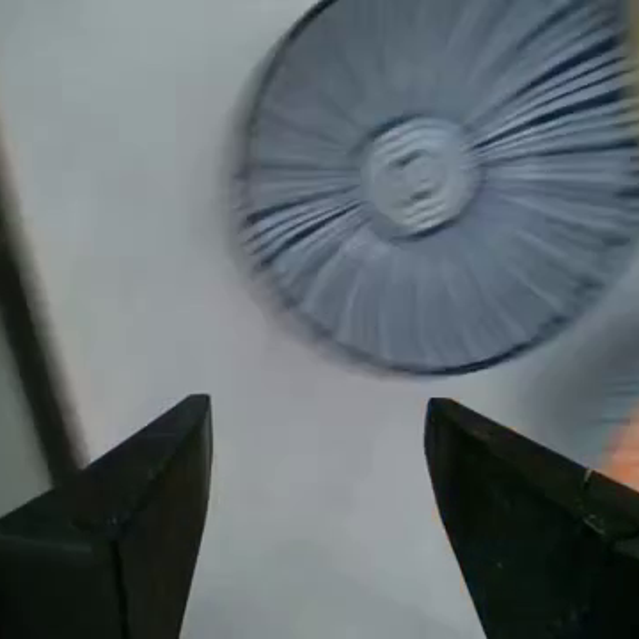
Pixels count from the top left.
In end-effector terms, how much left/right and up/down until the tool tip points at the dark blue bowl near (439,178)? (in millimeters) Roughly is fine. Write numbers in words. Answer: right sixty-one millimetres / up twenty-nine millimetres
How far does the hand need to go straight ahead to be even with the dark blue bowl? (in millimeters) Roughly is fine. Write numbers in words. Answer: one hundred forty-three millimetres
